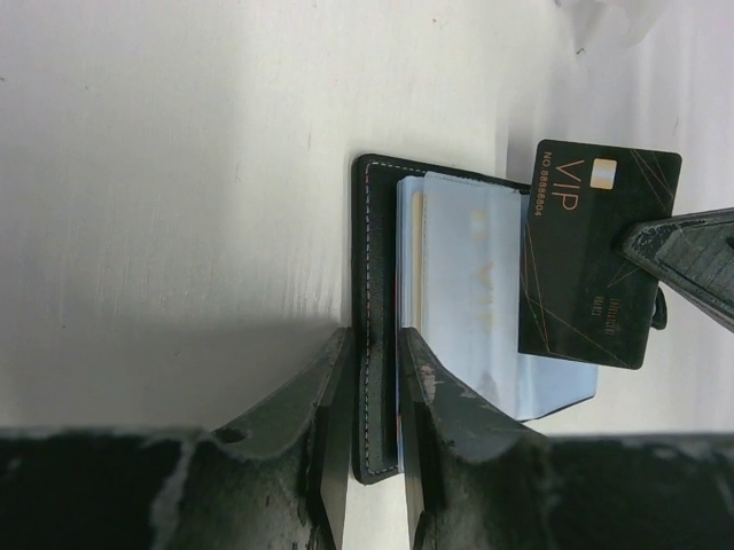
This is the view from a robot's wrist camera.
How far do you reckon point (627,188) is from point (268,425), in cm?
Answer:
17
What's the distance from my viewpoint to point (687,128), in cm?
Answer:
35
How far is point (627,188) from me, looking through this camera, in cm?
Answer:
19
